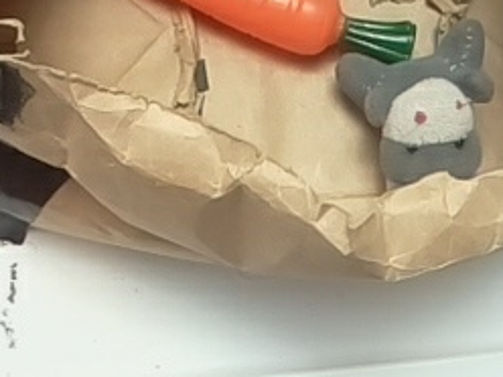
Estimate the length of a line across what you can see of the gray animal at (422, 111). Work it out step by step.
True size ~ 4.8 cm
Opposite edges: (375, 125), (492, 92)
Size in the image = sqrt((492 - 375)**2 + (125 - 92)**2) = 122 px
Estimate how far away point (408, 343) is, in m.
0.285
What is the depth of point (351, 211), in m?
0.171
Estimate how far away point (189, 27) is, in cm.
28.1
